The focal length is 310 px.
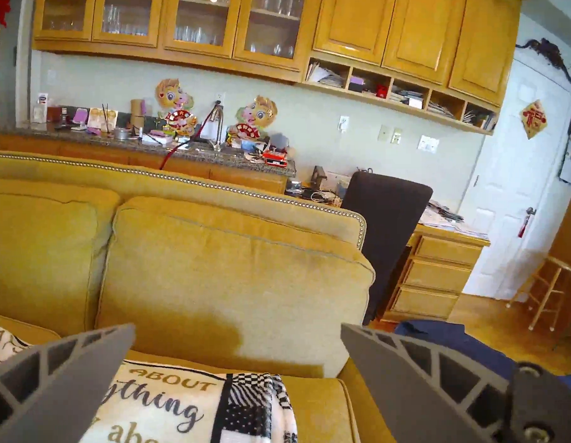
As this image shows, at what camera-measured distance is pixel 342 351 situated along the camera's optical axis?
2.408ft

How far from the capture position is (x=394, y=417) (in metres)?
0.085

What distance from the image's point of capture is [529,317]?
2.692 metres

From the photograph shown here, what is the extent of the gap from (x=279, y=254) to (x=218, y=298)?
171 millimetres

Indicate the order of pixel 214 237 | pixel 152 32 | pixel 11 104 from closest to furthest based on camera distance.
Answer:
pixel 214 237
pixel 152 32
pixel 11 104

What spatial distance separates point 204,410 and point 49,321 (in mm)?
483

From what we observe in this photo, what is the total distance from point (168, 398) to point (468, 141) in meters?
2.708

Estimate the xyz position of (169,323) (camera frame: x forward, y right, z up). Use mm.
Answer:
(628, -251, -222)

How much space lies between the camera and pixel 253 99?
214.1 centimetres

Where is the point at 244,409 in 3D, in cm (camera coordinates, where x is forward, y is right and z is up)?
(38.4, -5.1, -25.3)

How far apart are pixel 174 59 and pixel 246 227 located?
4.930 feet

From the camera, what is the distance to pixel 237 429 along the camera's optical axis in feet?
1.156

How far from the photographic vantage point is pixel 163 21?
1.641 metres

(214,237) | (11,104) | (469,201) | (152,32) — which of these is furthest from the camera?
(469,201)

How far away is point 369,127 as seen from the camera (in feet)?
7.495

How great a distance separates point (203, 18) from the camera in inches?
67.23

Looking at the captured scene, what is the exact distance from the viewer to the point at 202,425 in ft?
1.128

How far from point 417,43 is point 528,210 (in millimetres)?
1847

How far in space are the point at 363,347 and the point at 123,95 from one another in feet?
7.952

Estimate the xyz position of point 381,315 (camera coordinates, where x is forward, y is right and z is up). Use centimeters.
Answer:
(210.4, 66.9, -63.0)

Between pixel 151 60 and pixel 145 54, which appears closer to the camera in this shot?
pixel 145 54

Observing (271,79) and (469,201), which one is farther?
(469,201)

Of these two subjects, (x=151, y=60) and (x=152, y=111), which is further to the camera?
(x=152, y=111)
